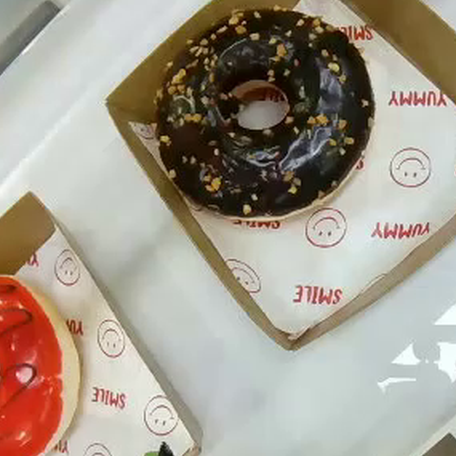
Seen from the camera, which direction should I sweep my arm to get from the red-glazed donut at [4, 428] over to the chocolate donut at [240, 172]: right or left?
right

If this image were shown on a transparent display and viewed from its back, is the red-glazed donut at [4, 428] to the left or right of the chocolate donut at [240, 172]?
right

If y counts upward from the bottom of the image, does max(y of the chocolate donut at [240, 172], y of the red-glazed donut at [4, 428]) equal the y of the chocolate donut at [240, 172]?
yes

